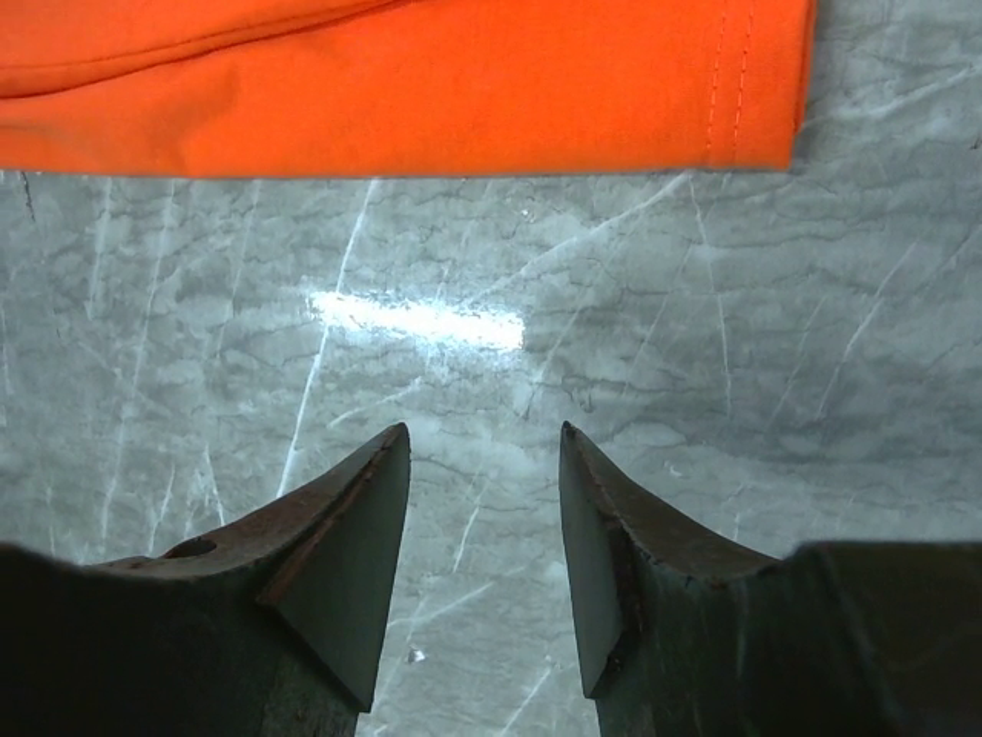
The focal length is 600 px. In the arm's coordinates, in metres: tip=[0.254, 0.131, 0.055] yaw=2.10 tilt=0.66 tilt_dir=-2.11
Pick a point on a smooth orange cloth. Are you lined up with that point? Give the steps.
Smooth orange cloth: at (189, 88)
Spot straight below the gripper: (538, 382)
Offset right in the image: about -0.114 m
Offset up in the image: about 0.090 m
Image right, in the arm's axes = (cos(yaw), sin(yaw)) = (cos(2.10), sin(2.10)) = (-0.505, 0.863)
Image up, in the arm's axes = (-sin(yaw), cos(yaw)) = (-0.863, -0.505)
Move = offset right * image right + offset up * image up = -0.114 * (-0.505, 0.863) + 0.090 * (-0.863, -0.505) = (-0.020, -0.144) m
New position = tip + move = (0.254, 0.131) + (-0.020, -0.144) = (0.234, -0.013) m
Length of the move = sqrt((-0.020)^2 + (-0.144)^2) = 0.145 m
Lined up (within 0.02 m)? 0.145 >= 0.02, so no
